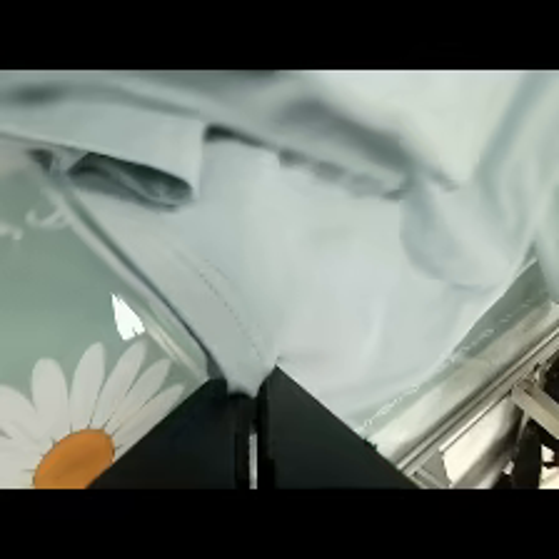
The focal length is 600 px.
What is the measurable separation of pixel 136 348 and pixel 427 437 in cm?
35.1

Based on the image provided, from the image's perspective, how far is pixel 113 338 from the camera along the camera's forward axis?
0.245 meters

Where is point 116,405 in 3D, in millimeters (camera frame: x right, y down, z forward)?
(-63, 51, 262)

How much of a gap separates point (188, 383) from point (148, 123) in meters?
0.132

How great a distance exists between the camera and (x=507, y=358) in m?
0.575

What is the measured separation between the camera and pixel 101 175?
207 mm

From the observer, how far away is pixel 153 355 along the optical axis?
265mm

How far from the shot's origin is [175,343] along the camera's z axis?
27.1 centimetres

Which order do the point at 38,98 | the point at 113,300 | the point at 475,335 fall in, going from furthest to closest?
the point at 475,335 → the point at 113,300 → the point at 38,98

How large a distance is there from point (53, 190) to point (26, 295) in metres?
0.039

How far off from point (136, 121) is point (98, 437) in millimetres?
141

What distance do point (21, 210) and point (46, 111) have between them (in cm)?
3.5

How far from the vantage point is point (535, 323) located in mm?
585

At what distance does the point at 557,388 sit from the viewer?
0.659 meters

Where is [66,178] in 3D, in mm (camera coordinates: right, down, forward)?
(-65, -37, 200)

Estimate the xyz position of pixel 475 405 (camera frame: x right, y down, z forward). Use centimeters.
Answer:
(20.4, 11.1, 57.0)

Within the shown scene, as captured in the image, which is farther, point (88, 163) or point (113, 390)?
point (113, 390)

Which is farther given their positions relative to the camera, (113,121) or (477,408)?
(477,408)

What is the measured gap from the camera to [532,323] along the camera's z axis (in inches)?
22.89

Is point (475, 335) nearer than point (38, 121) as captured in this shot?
No

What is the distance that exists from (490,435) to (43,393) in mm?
534

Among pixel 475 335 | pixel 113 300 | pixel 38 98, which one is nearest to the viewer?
pixel 38 98

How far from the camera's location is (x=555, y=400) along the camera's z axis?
645mm
